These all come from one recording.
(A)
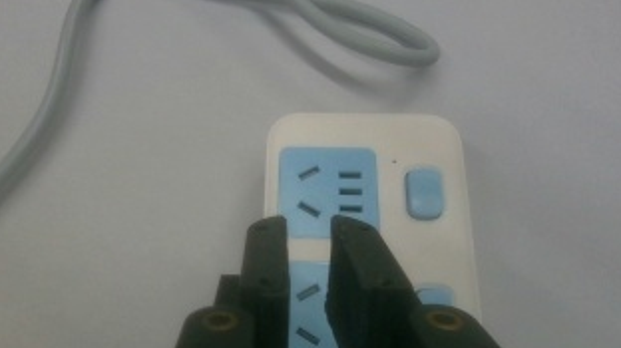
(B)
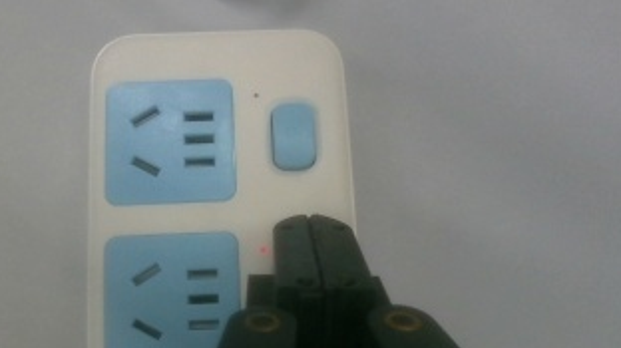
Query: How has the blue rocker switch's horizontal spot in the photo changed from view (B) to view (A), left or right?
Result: right
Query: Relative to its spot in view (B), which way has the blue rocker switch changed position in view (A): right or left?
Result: right
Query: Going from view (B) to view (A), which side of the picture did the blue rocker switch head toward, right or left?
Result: right
